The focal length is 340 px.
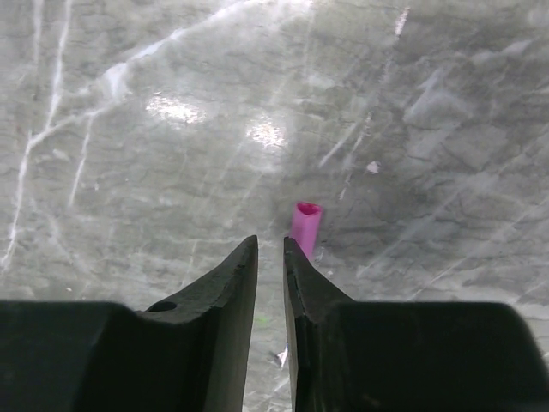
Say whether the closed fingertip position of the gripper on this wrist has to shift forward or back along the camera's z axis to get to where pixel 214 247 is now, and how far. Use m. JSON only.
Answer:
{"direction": "forward", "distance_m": 0.034}

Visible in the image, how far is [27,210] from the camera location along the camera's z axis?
0.20 metres

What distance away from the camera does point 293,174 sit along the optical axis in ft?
0.51

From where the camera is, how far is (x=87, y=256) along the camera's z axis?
0.673 feet

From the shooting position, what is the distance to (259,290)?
192mm

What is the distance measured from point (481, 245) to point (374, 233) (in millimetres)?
49

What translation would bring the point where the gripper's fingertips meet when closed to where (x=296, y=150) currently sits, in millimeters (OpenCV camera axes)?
(12, -42, 1)

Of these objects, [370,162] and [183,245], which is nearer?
[370,162]

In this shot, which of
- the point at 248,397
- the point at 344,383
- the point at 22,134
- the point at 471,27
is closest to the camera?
the point at 344,383

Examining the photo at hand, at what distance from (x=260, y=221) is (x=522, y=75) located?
0.12 m

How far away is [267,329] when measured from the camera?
0.20 m

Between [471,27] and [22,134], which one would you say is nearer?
[471,27]

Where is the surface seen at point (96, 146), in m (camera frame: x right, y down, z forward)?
(-0.093, -0.029, 0.168)

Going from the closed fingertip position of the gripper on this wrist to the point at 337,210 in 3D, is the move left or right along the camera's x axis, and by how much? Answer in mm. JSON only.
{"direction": "right", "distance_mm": 32}

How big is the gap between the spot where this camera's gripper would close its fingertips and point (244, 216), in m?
0.03

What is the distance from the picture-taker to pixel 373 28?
0.12m

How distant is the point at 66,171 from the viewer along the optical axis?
7.05 inches

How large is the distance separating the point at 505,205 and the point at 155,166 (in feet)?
0.53

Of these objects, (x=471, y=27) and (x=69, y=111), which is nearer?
(x=471, y=27)

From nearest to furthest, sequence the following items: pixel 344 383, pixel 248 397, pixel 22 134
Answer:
pixel 344 383
pixel 22 134
pixel 248 397

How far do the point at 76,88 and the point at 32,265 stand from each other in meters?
0.13

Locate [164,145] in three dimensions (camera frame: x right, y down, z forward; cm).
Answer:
(-5.6, -2.8, 16.2)

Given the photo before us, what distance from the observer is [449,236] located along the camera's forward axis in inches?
6.13

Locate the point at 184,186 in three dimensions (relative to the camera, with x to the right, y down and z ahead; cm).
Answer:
(-4.9, -0.9, 17.0)

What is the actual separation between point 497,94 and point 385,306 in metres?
0.13

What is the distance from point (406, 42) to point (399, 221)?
76 millimetres

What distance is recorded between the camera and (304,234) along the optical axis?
16.3cm
